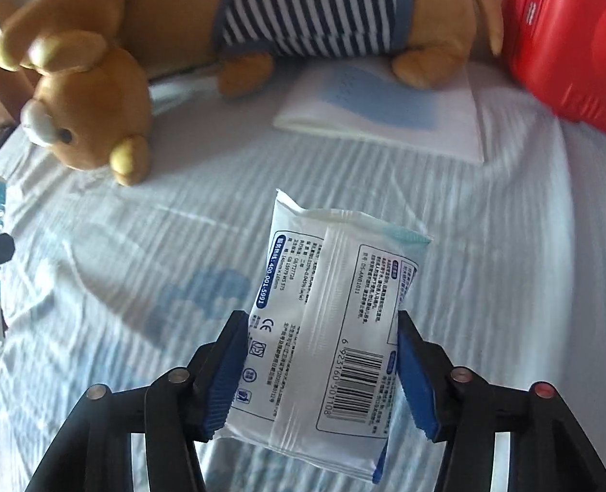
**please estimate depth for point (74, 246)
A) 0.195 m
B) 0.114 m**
A

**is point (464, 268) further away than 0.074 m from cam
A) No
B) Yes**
B

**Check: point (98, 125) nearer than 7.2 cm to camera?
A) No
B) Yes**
A

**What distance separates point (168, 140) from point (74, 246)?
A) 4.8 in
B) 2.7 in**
A

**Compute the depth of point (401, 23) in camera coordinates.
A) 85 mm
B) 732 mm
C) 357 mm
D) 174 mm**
D

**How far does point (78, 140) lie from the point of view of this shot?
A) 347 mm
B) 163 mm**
B

